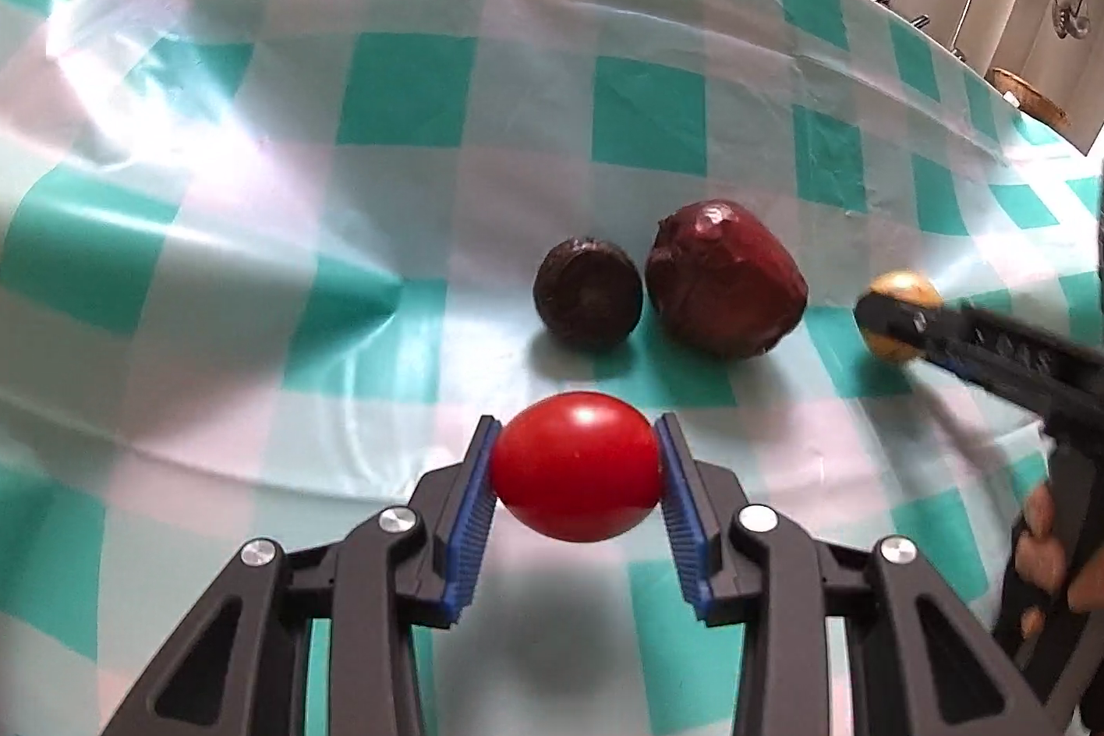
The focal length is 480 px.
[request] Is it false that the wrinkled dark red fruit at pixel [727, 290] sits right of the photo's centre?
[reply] no
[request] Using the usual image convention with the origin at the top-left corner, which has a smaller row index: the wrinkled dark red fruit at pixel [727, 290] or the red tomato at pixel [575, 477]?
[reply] the wrinkled dark red fruit
